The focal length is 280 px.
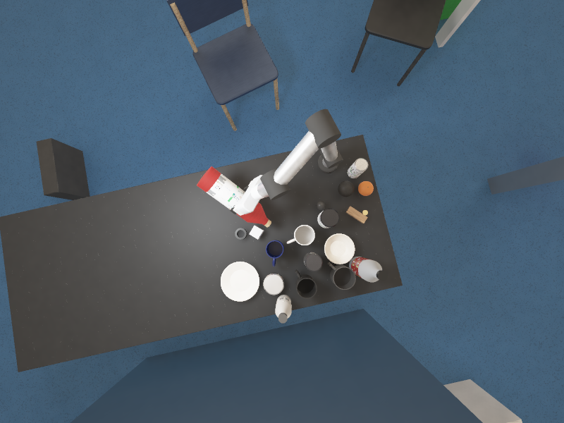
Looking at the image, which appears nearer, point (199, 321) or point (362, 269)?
point (362, 269)

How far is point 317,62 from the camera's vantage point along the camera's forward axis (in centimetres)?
223.0

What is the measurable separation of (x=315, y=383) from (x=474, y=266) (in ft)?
5.22

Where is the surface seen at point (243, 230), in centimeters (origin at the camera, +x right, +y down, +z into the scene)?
(-16.1, 7.8, 115.1)

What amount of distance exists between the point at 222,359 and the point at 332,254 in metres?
1.07

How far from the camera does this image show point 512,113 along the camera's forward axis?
215.5cm

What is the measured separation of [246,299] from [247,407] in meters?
0.44

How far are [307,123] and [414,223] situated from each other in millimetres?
1720

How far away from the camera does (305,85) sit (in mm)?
2214

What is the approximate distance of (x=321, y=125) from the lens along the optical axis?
0.67 m

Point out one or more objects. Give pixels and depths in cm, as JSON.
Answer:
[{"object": "mug", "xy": [274, 249], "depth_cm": 115.6}, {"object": "plate", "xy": [240, 281], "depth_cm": 114.7}, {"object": "bottle", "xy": [367, 269], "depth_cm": 93.0}]

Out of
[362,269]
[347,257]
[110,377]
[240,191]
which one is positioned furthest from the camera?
[110,377]

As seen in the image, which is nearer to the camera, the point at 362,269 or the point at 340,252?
the point at 362,269

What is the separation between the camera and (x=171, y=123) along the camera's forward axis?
2.21 metres

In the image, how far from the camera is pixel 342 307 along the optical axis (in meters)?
2.05

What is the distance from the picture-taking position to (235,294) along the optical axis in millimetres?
1136

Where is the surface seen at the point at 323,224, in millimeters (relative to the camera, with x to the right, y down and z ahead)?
(161, 50, 1057)

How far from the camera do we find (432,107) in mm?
2174
